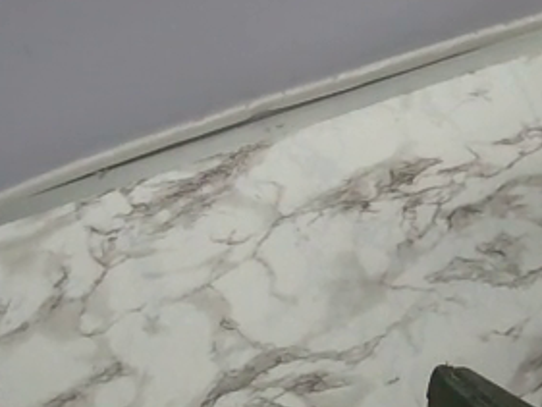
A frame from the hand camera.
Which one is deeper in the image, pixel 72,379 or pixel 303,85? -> Pixel 303,85 is further.
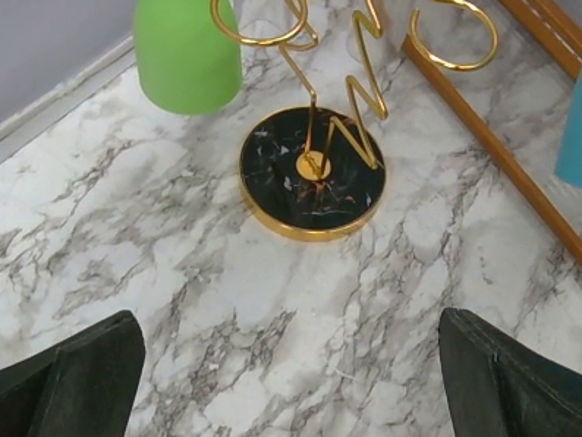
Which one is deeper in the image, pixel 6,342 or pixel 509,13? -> Pixel 509,13 is further.
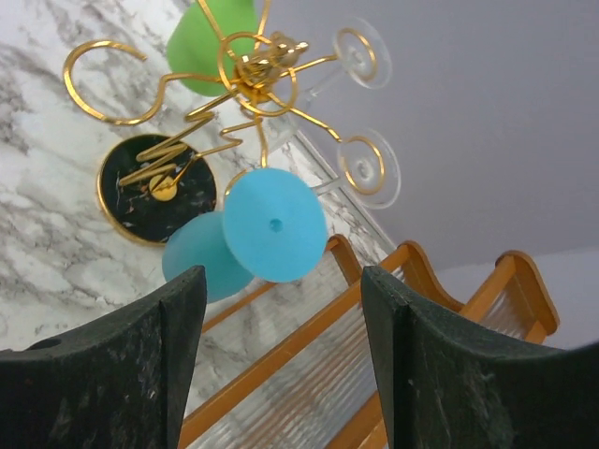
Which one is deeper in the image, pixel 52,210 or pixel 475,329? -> Pixel 52,210 is further.
